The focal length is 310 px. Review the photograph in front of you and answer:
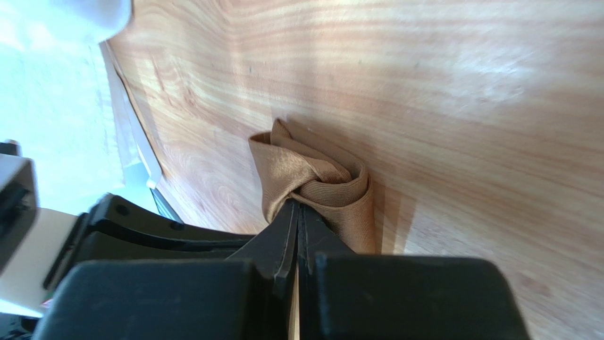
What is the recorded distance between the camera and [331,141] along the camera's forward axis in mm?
147

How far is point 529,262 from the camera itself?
9.3 centimetres

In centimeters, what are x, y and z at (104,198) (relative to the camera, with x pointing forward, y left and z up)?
(17.9, 11.5, -1.7)

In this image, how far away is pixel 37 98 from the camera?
434mm

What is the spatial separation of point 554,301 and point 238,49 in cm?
18.5

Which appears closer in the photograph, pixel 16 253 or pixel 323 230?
pixel 323 230

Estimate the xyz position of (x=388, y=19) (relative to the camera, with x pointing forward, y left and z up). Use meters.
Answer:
(0.100, -0.030, 0.050)

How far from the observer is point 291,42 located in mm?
143

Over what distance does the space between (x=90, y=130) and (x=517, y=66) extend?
52.3cm

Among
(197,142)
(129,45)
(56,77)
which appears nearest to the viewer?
(197,142)

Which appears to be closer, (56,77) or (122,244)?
(122,244)

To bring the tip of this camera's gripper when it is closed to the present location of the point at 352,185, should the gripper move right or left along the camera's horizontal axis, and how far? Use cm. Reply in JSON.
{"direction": "right", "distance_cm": 2.4}

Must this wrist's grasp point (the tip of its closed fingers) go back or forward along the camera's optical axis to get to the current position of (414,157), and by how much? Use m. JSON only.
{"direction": "back", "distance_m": 0.037}

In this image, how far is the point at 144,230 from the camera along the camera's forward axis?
0.17m

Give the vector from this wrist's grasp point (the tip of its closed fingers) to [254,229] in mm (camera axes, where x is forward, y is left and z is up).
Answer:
(131, 40, -39)

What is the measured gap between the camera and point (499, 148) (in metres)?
0.09

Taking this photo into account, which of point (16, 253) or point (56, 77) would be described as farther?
point (56, 77)

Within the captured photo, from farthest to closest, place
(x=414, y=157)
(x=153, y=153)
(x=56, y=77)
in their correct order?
(x=153, y=153) → (x=56, y=77) → (x=414, y=157)

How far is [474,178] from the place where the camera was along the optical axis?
0.10 meters

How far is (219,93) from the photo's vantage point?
229 millimetres

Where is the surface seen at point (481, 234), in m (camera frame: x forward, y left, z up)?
(0.103, -0.062, -0.022)

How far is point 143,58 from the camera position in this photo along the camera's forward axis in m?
0.37

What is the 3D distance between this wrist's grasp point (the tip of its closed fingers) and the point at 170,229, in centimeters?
8.6

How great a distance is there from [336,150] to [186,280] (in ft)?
0.39

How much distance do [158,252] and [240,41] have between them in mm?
130

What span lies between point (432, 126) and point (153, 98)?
390 mm

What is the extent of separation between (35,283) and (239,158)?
14.3cm
